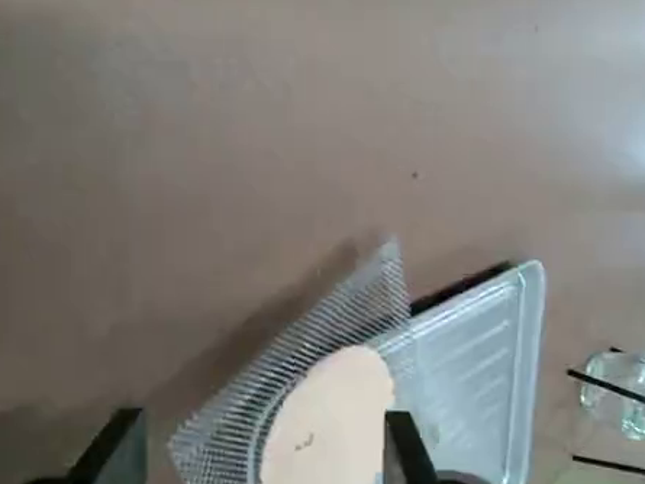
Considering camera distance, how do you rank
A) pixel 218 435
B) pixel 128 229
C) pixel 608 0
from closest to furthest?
pixel 128 229
pixel 218 435
pixel 608 0

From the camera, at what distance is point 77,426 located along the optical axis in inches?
6.64

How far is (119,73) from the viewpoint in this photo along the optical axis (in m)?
0.160

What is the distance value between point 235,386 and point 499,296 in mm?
208

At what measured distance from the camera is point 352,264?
9.95 inches

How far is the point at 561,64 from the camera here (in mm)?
374

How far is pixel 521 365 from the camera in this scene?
1.307ft

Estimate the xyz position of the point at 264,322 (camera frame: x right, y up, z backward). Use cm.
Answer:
(-2.3, -3.1, -21.9)

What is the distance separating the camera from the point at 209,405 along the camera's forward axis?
8.12 inches

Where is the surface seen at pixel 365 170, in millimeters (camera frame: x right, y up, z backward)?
(19, 31, -248)

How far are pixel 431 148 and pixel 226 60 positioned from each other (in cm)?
12.9

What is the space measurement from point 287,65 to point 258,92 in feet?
0.055

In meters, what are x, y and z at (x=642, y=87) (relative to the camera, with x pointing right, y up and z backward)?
(0.279, 0.134, -0.501)

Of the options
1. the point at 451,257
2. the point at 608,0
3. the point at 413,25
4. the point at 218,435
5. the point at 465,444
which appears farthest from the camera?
the point at 608,0

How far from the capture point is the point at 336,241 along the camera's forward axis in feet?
0.793

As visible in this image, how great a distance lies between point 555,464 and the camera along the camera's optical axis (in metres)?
0.513

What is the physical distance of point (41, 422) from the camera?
0.525 ft

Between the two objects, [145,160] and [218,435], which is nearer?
[145,160]

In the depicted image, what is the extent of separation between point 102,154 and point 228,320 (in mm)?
77

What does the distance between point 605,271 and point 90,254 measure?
480mm

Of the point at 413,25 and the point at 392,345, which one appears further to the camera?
the point at 392,345

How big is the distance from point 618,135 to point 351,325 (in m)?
0.342

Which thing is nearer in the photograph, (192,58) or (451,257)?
(192,58)
